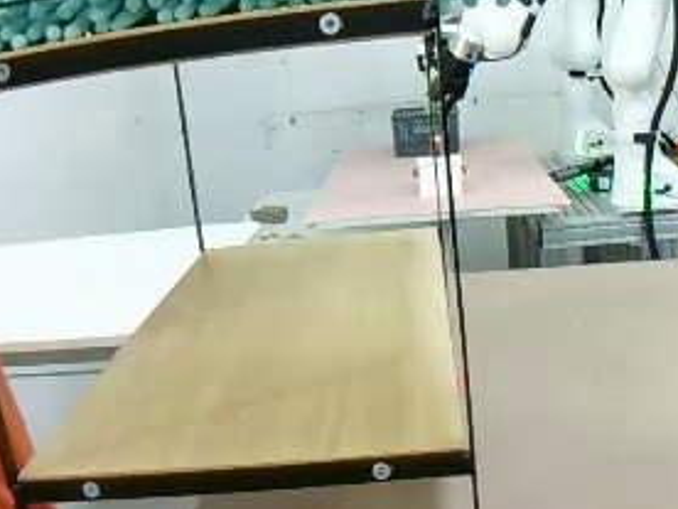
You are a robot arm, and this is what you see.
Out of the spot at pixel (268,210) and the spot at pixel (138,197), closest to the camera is the spot at pixel (268,210).
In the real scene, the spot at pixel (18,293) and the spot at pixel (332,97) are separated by 251 centimetres, point to point.
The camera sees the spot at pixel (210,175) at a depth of 378 centimetres.
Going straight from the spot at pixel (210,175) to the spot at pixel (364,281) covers 325 centimetres.
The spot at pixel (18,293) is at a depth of 134 centimetres.
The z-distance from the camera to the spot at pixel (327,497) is 64 centimetres.
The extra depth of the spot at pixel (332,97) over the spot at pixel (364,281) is 310 centimetres.
